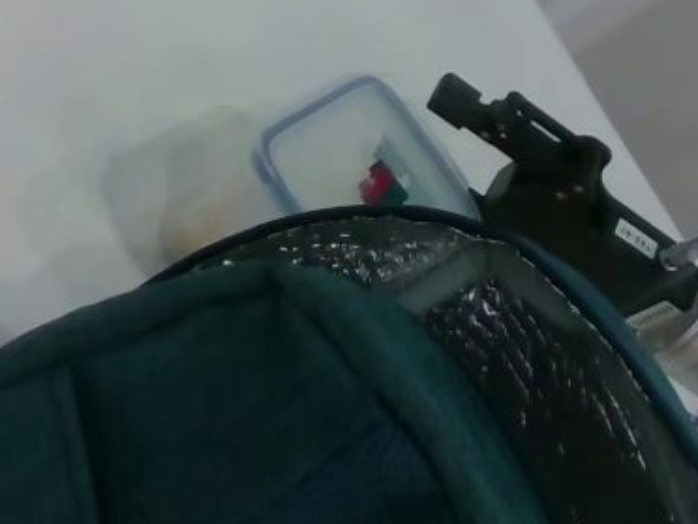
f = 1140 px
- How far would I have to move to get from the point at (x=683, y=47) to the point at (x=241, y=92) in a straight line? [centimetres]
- 111.1 centimetres.
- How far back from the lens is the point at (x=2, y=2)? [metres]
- 0.434 metres.
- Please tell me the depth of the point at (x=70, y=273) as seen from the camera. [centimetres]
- 39.7 centimetres.
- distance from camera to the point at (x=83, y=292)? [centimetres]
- 39.8 centimetres.
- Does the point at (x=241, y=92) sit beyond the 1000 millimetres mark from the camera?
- Nope.
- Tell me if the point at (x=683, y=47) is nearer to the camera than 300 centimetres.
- Yep.
